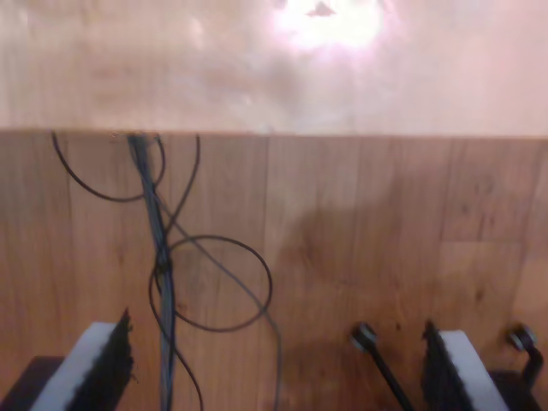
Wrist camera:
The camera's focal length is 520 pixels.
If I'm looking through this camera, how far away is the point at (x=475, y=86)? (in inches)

It's roughly 12.1 inches from the lens.

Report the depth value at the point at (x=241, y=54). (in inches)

Close to 11.3 inches.

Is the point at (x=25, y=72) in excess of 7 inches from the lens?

yes

